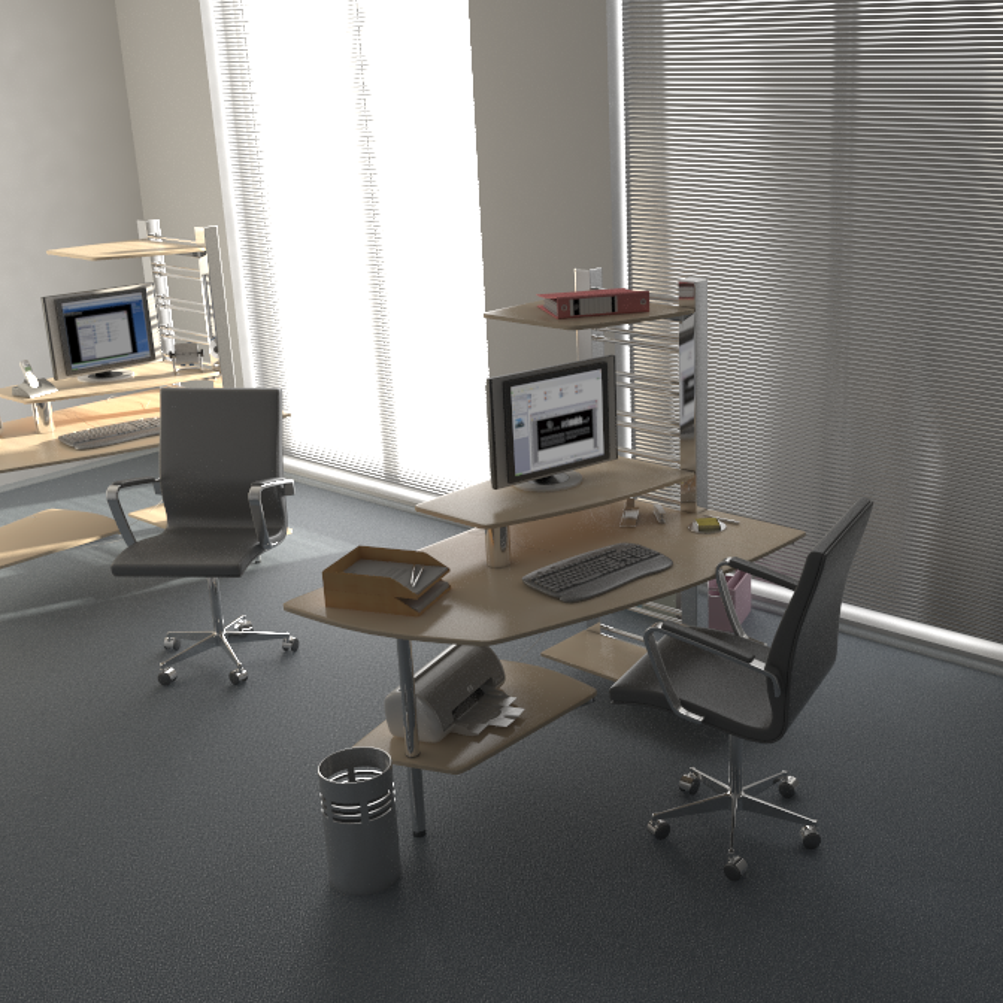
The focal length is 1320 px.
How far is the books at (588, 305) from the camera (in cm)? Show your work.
Edges: (540, 306), (649, 298)
Actual size ≈ 37.2 cm
Size in pixels = √((649 − 540)² + (306 − 298)²) = 109 px
Distance from the camera = focal length × actual size / size in pixels = 1320 × 37.2 / 109 = 450.5 cm
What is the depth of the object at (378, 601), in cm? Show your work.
Edges: (325, 600), (449, 588)
Actual size ≈ 38.0 cm
Size in pixels = √((449 − 325)² + (600 − 588)²) = 125 px
Distance from the camera = focal length × actual size / size in pixels = 1320 × 38.0 / 125 = 401.3 cm
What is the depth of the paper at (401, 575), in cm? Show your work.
Edges: (343, 570), (438, 579)
Actual size ≈ 29.1 cm
Size in pixels = √((438 − 343)² + (579 − 570)²) = 95 px
Distance from the camera = focal length × actual size / size in pixels = 1320 × 29.1 / 95 = 404.3 cm
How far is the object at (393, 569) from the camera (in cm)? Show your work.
Edges: (327, 566), (441, 578)
Actual size ≈ 34.7 cm
Size in pixels = √((441 − 327)² + (578 − 566)²) = 115 px
Distance from the camera = focal length × actual size / size in pixels = 1320 × 34.7 / 115 = 398.3 cm
